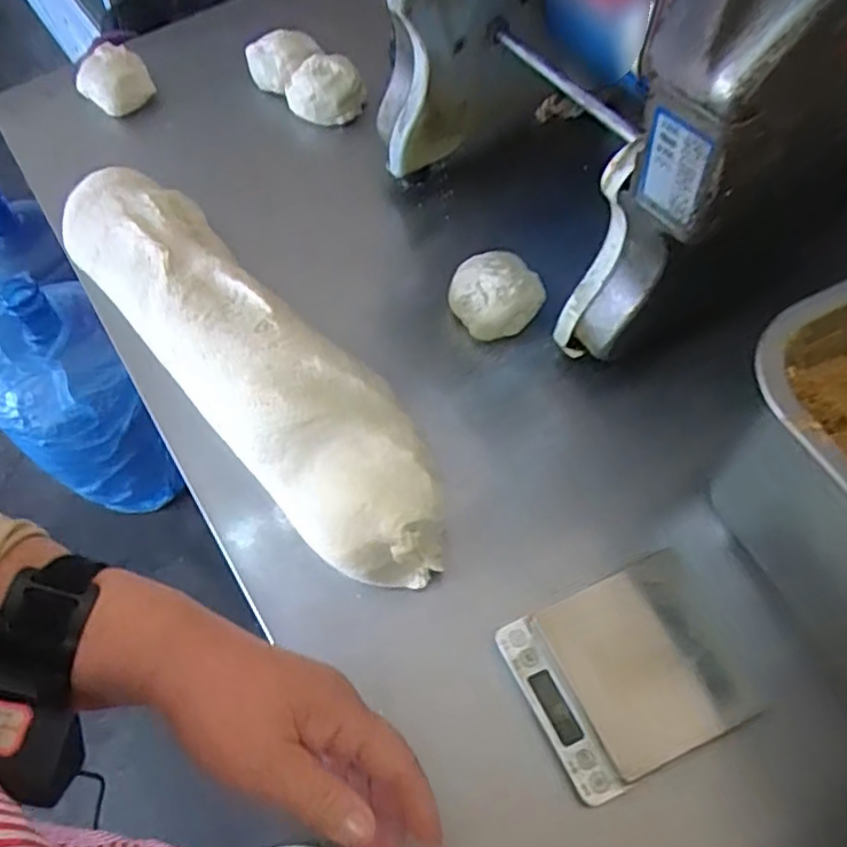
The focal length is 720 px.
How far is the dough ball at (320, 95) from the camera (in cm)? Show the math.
Edge pixels: (285, 91), (365, 91)
Real span ≈ 7.8 cm
Span in the image = 365 − 285 = 80 px
Distance from the camera = focal length × real span ÷ span in the image = 720 × 7.8 ÷ 80 = 70.2 cm
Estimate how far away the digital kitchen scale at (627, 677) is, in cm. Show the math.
Edge pixels: (536, 720), (710, 625)
Real span ≈ 11.6 cm
Span in the image = √((710 − 536)² + (720 − 625)²) = 198 px
Distance from the camera = focal length × real span ÷ span in the image = 720 × 11.6 ÷ 198 = 42.2 cm
